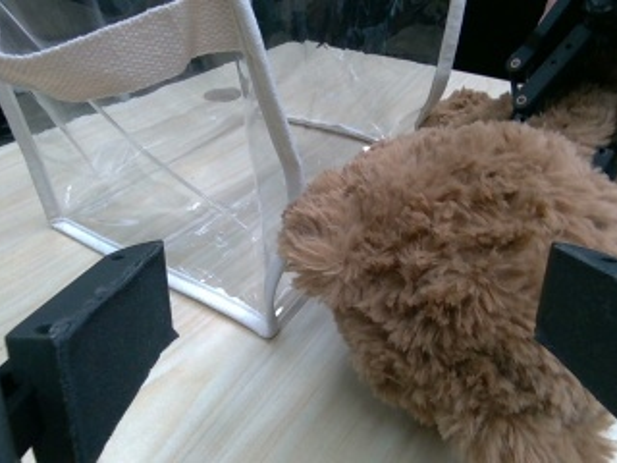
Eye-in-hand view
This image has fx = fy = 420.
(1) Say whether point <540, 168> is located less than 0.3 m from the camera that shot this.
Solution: Yep.
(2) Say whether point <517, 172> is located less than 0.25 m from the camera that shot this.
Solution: Yep.
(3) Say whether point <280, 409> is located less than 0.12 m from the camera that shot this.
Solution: Nope.
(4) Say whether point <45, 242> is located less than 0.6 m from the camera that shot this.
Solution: Yep.
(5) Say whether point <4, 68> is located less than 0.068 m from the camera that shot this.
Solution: Nope.
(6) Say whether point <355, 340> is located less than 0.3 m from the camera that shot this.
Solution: Yep.
